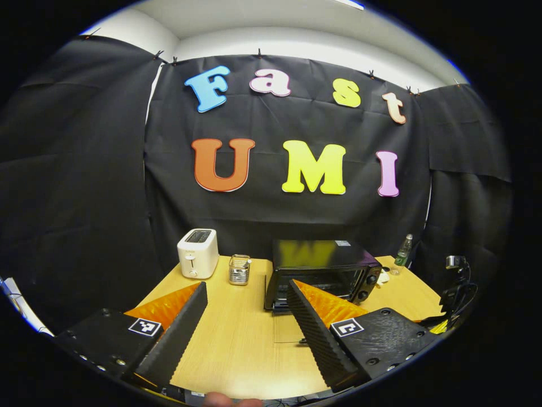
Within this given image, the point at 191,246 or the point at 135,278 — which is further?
the point at 135,278

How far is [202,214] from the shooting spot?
825 millimetres

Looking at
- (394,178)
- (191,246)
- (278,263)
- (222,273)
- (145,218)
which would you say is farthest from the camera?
(394,178)

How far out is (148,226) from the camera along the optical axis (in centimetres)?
76.4

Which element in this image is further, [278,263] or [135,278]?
[135,278]

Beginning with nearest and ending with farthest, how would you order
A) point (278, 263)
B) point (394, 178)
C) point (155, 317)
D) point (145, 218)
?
point (155, 317) → point (278, 263) → point (145, 218) → point (394, 178)

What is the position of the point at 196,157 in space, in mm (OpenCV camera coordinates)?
(-352, -252, 791)

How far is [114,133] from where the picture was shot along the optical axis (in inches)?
19.87

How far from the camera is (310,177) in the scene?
870 mm

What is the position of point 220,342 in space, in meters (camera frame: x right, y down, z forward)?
(-0.108, 0.380, 0.295)

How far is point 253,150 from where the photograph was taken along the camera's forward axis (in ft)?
2.707

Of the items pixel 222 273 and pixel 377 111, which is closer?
pixel 222 273

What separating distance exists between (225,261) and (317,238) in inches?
18.56

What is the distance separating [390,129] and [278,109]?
666 millimetres

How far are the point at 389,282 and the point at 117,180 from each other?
125.1cm

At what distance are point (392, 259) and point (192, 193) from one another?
110.5cm

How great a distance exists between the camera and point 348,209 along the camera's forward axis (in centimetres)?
89.1

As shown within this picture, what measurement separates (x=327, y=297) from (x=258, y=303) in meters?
0.461

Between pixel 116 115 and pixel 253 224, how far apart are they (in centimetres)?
90.1

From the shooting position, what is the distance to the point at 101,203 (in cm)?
50.0

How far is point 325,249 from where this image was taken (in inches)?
20.75

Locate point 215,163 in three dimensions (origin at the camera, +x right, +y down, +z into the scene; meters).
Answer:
(-0.261, -0.217, 0.809)

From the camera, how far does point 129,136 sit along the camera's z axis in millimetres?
589
